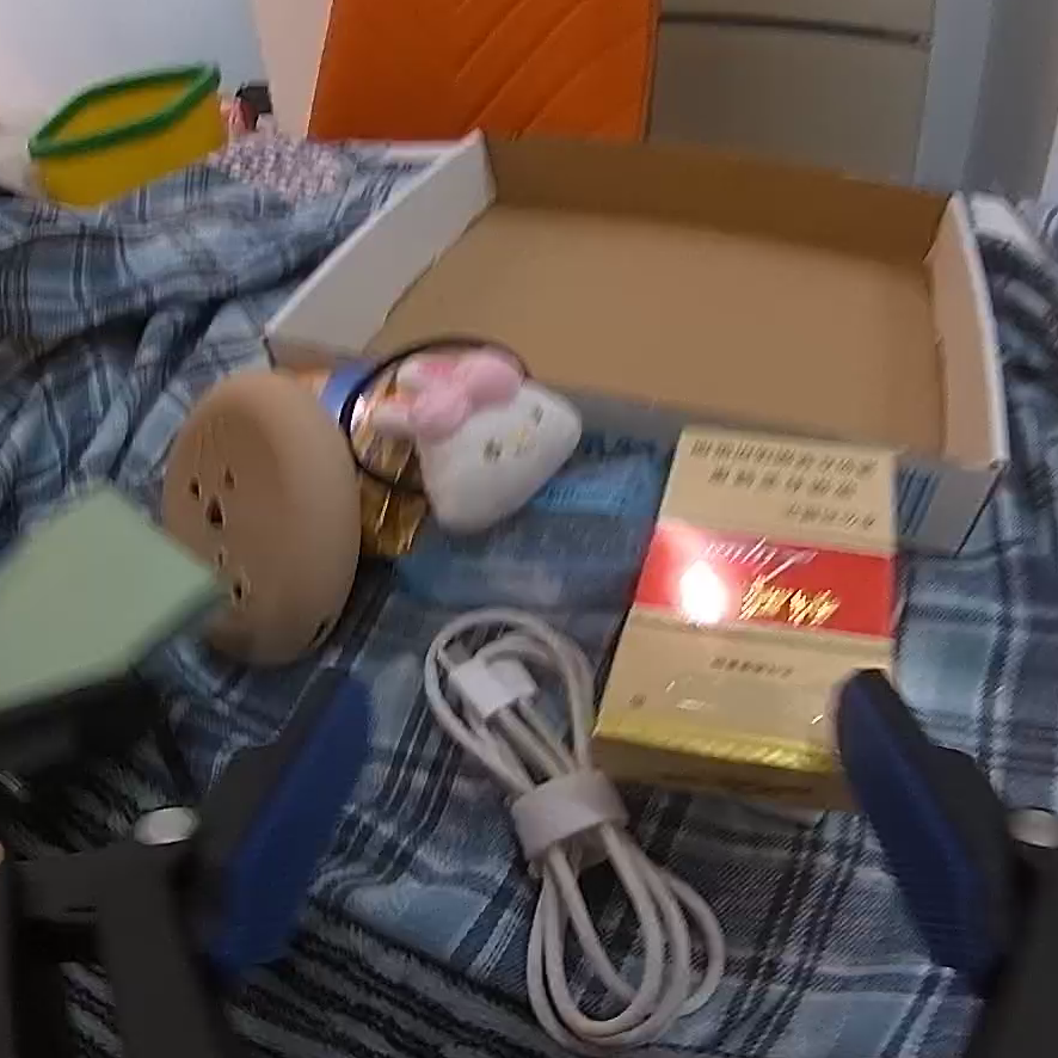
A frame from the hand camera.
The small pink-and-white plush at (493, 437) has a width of 35 millimetres.
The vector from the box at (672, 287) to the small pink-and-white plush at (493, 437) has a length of 167 millimetres.
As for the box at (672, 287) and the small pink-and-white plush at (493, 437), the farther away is the box.
